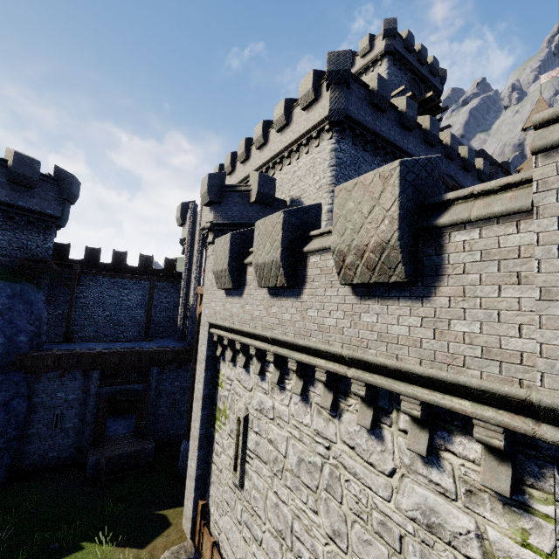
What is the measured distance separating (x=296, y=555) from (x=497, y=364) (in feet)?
21.6

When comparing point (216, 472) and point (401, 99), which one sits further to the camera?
point (401, 99)

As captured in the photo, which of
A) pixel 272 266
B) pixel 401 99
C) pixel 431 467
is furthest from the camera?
pixel 401 99

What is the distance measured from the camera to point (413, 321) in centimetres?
420

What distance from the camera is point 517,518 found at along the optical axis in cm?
338

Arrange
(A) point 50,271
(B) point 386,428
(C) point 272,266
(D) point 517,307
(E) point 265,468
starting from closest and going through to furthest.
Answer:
(D) point 517,307, (B) point 386,428, (C) point 272,266, (E) point 265,468, (A) point 50,271

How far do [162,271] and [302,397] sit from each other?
21937 mm

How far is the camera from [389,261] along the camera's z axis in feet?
13.8

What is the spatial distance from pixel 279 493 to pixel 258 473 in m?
1.08

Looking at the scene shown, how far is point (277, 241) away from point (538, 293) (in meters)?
4.71

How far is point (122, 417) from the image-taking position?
19094 millimetres

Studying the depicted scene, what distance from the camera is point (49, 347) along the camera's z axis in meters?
16.2

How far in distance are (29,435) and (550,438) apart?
20.0m

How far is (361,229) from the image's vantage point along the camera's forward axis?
4547 mm

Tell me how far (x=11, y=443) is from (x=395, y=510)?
1755 cm

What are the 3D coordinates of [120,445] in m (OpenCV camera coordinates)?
(-8.81, 9.15, 15.45)

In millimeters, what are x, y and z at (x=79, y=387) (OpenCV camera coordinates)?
(-10937, 5886, 15250)

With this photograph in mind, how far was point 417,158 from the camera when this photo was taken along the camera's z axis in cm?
435

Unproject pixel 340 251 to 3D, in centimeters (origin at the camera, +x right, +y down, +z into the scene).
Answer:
(107, -50, 493)

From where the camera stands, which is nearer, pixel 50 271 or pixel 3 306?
pixel 3 306

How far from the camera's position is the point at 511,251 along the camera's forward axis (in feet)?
10.8

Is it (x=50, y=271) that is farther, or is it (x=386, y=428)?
(x=50, y=271)

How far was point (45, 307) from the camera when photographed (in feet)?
65.6
